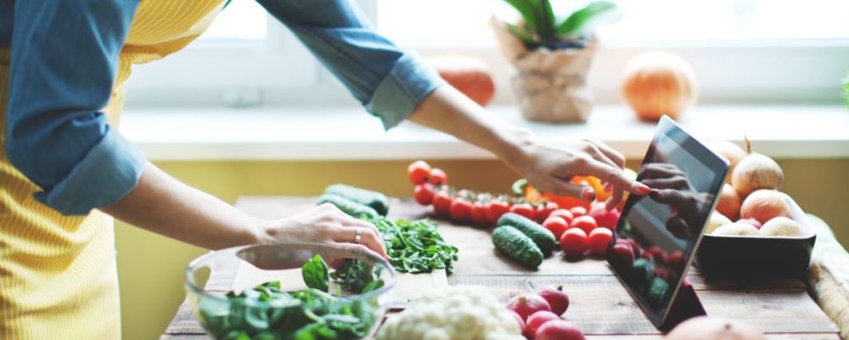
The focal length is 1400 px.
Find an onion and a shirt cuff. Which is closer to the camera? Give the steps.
Onion: at (658, 85), depth ≈ 247.7 cm
Shirt cuff: at (98, 177), depth ≈ 154.5 cm
Comparison: 154.5 < 247.7
Answer: shirt cuff
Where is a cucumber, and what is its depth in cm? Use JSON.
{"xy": [361, 196], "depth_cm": 212.3}
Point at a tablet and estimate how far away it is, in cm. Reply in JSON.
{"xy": [666, 218], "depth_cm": 176.3}
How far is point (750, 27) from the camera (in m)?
2.696
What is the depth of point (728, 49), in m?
2.676
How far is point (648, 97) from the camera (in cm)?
249.4
